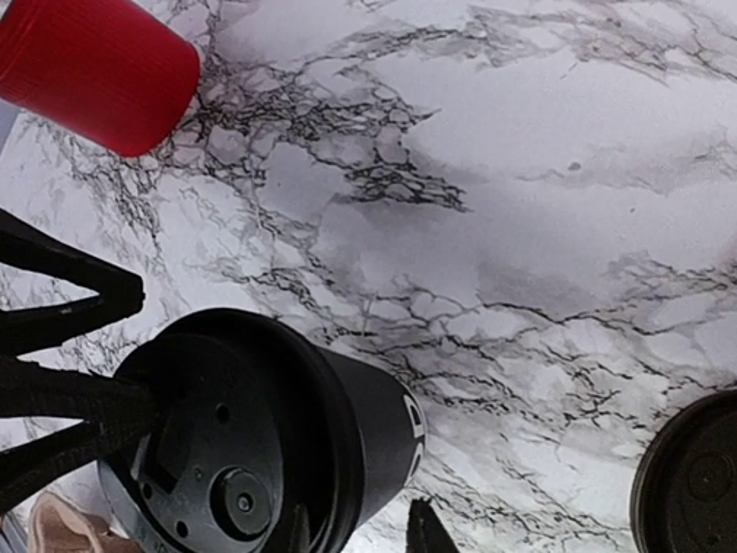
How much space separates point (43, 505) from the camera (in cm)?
26.4

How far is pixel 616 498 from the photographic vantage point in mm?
181

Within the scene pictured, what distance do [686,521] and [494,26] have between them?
0.829ft

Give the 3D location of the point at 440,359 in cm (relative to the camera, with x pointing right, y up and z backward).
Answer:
(3.3, -3.8, -22.6)

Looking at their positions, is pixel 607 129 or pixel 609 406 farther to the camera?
pixel 607 129

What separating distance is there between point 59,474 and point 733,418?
22.2 centimetres

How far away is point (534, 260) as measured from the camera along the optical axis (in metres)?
0.217

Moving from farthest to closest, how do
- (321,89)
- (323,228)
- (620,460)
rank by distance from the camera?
(321,89) → (323,228) → (620,460)

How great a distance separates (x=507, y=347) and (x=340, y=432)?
0.116 metres

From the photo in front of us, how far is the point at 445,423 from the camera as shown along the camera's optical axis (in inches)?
8.61

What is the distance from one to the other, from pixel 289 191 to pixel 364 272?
0.225ft

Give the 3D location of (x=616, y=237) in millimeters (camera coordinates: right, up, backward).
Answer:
(109, 17, -204)

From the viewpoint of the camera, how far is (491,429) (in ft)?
0.689

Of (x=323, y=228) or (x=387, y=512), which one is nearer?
(x=387, y=512)

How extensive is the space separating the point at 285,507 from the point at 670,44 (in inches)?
10.33

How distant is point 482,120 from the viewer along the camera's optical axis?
9.49 inches

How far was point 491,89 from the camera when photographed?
243 millimetres

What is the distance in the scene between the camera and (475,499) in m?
0.206

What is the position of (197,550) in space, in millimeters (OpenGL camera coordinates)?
(-46, -75, -118)

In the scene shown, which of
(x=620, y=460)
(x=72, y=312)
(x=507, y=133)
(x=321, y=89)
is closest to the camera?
(x=72, y=312)

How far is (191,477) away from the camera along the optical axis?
12.3 centimetres

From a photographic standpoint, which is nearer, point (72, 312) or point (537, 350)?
point (72, 312)

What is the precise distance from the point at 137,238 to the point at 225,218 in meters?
0.082
